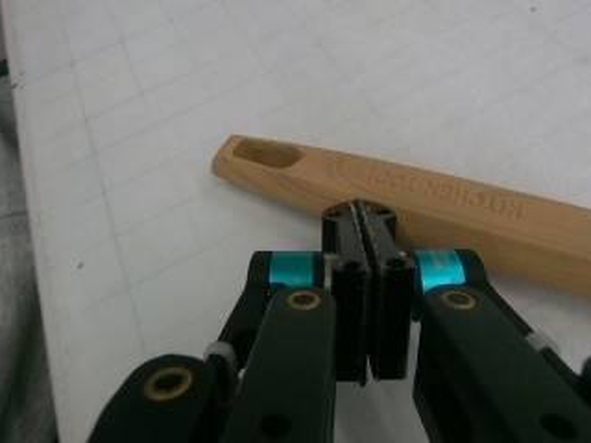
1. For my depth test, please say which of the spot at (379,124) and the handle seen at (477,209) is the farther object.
spot at (379,124)
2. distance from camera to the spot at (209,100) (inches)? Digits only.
6.1
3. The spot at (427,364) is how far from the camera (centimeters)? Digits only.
6.9
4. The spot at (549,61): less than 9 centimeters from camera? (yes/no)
No.
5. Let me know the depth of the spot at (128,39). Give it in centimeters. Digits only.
18.2
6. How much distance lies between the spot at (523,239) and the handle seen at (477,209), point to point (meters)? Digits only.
0.017
